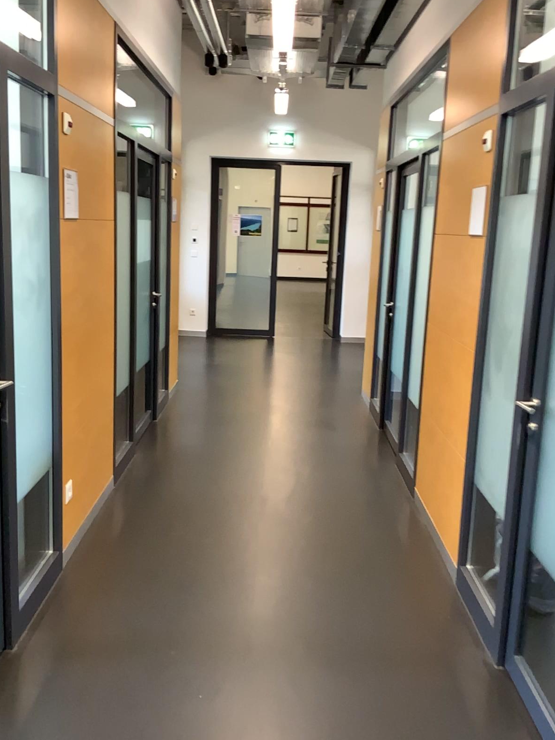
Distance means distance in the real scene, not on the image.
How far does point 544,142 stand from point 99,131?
6.81 ft

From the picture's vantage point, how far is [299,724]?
2.41m

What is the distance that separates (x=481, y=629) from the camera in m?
2.98

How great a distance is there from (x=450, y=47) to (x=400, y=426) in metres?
2.39

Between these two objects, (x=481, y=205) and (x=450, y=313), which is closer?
(x=481, y=205)

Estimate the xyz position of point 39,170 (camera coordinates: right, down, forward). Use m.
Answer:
(-0.99, -0.83, 3.08)

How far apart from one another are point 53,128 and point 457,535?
2.56 meters

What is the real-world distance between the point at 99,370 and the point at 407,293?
211cm

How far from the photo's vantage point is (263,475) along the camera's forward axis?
4.68 meters

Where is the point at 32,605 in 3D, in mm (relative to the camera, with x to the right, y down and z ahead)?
(-975, 936, 2997)

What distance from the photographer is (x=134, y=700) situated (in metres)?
2.50

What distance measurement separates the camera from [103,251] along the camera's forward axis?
12.3ft

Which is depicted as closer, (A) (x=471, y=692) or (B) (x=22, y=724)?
(B) (x=22, y=724)

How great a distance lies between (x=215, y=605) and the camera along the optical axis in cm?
313

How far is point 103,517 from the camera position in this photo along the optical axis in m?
3.94

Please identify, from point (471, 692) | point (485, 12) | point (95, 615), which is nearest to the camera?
point (471, 692)

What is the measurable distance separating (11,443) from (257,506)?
1.76 metres

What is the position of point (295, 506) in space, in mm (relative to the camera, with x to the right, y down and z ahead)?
(103, 769, 4206)

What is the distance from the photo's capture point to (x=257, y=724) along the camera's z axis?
94.8 inches

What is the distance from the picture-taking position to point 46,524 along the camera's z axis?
11.2 feet

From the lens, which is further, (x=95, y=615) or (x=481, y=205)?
(x=481, y=205)

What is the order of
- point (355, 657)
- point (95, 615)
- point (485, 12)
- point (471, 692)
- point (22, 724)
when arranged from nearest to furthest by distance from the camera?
1. point (22, 724)
2. point (471, 692)
3. point (355, 657)
4. point (95, 615)
5. point (485, 12)

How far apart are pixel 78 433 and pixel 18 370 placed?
0.94 meters
